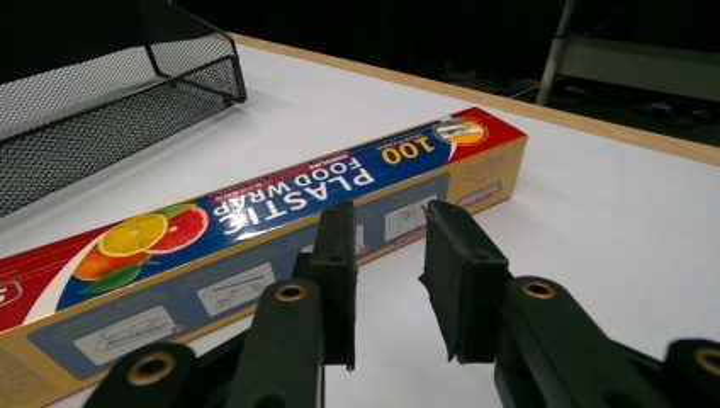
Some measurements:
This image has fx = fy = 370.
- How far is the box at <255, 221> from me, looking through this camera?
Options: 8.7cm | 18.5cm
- 18.5cm
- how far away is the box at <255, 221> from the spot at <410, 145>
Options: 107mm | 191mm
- 107mm
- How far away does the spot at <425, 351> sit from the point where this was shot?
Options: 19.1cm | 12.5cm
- 19.1cm
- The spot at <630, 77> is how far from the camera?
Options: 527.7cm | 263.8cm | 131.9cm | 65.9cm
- 131.9cm
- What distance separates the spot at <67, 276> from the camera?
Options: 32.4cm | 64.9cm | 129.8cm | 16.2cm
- 16.2cm
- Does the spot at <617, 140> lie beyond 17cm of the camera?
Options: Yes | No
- Yes
